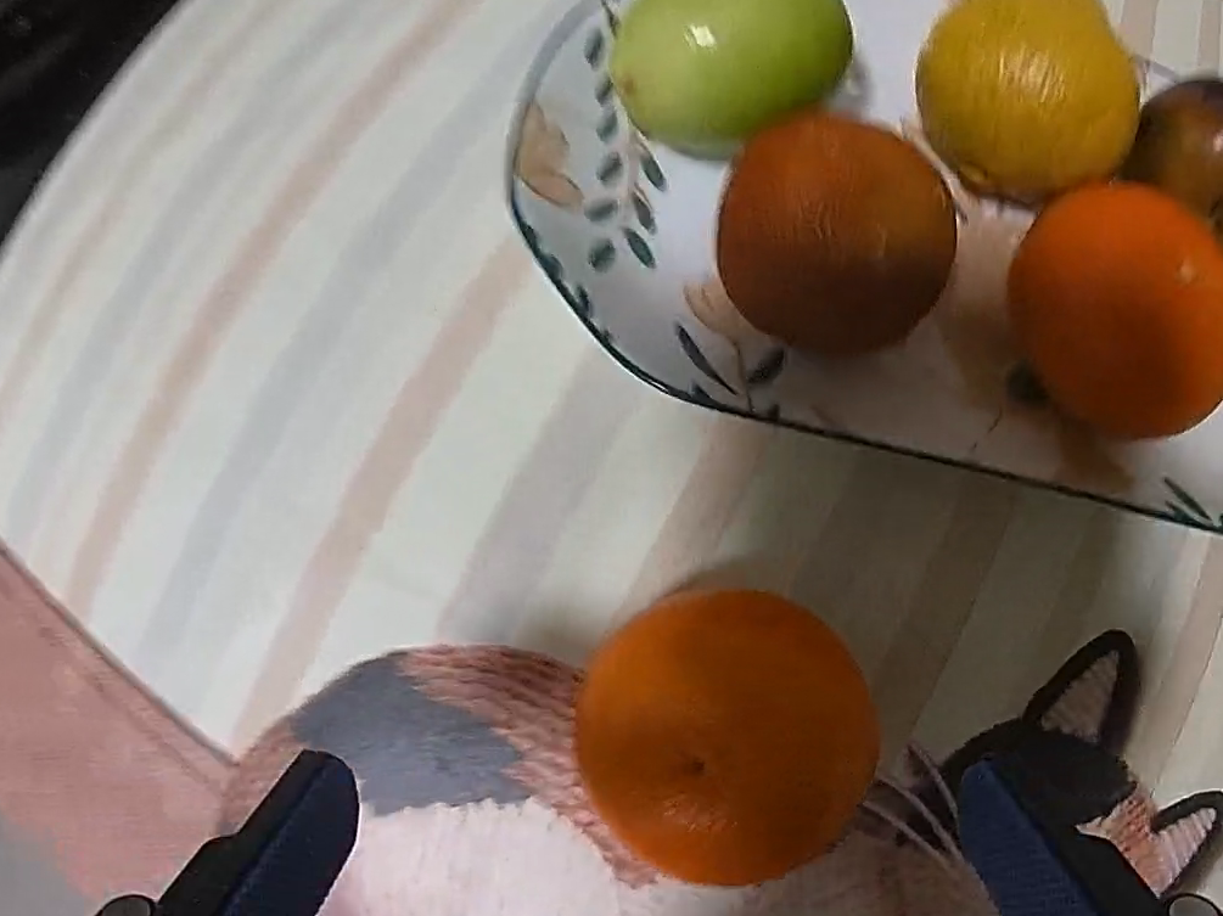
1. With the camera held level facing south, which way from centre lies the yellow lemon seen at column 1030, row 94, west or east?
west
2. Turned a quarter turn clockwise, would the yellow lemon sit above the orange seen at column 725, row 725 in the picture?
no
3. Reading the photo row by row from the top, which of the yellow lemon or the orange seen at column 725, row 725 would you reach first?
the yellow lemon
